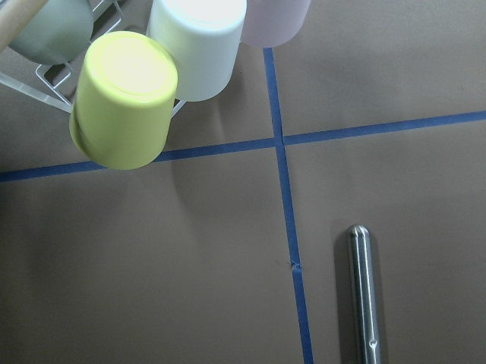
Query: Length of the cup at (x=127, y=85)?
A: 18.1 cm B: 9.8 cm
Result: B: 9.8 cm
Query: How far is the cup at (x=127, y=85) from where the picture was taken?
A: 21.4 cm B: 10.5 cm
Result: A: 21.4 cm
